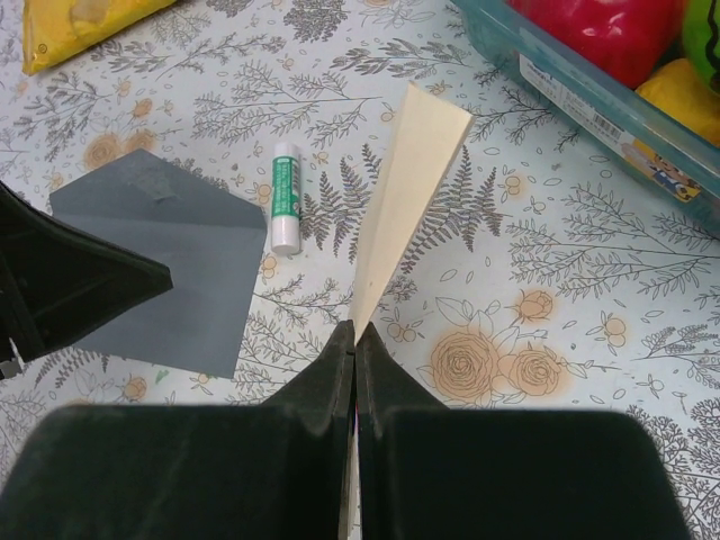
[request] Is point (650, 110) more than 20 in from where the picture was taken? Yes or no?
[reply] No.
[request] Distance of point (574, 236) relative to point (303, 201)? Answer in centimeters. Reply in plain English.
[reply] A string stretched from point (303, 201) to point (574, 236) would measure 18.6 cm.
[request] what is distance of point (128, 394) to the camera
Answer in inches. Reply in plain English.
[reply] The range from the camera to point (128, 394) is 12.8 in.
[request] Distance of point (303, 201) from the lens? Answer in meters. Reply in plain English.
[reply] The z-distance from the camera to point (303, 201) is 0.329 m.
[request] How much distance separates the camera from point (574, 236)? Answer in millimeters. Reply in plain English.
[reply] The estimated depth of point (574, 236) from the camera is 271 mm.
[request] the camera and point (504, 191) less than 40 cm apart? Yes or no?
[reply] Yes.
